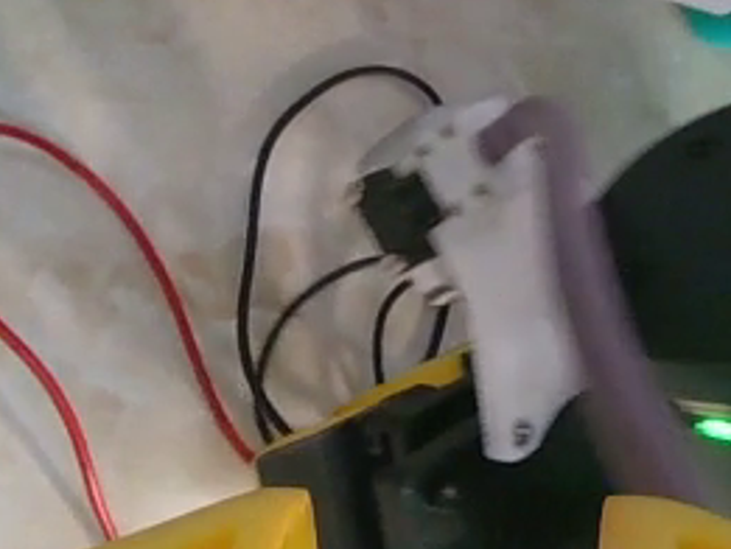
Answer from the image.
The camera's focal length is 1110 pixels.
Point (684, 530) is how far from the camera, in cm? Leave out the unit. 8.4
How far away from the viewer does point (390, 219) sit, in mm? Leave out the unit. 247
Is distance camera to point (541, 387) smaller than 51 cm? Yep.
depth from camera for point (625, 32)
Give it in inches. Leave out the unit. 18.2
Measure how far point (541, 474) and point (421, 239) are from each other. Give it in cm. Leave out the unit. 5.6
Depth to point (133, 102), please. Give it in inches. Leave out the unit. 12.9
